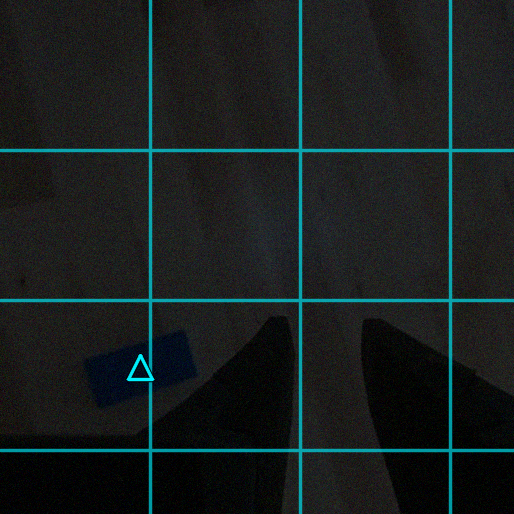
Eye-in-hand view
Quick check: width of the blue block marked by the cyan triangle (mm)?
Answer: Looks like 33 millimetres.
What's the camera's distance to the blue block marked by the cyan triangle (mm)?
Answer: Its depth is about 297 millimetres.
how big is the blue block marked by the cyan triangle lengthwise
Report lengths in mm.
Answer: About 66 millimetres, I think.
